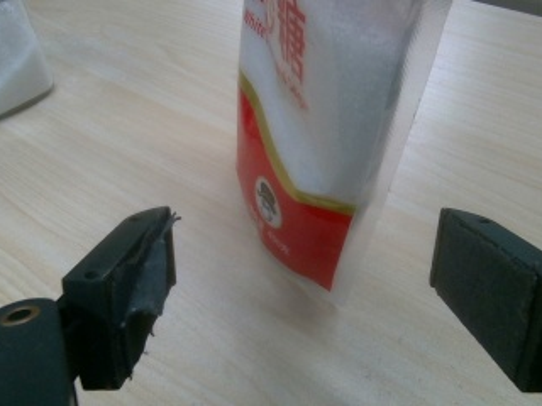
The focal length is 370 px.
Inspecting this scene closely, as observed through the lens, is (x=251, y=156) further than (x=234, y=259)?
No

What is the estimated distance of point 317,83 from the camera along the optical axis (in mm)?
101

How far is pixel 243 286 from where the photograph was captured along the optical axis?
170 mm

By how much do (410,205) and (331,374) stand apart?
108 millimetres

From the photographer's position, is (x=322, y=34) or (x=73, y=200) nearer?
(x=322, y=34)

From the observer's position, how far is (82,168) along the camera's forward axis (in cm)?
21.8

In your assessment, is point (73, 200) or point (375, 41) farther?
point (73, 200)

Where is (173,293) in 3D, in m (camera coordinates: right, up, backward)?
(-0.044, -0.041, -0.167)

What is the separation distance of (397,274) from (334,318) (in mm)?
41

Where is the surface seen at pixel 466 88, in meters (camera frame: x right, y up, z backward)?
(0.162, 0.095, -0.304)

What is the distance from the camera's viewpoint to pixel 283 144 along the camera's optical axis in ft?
0.417

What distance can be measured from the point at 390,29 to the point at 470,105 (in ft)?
0.805

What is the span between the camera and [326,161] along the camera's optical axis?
112 mm

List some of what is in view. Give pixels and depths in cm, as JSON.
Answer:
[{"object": "pouch", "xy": [326, 127], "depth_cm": 10.5}]

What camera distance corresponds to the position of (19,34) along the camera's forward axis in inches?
9.10

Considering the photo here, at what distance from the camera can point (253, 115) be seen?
0.468 ft

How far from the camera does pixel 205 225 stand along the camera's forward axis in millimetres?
193

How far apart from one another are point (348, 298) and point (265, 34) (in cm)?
11.7
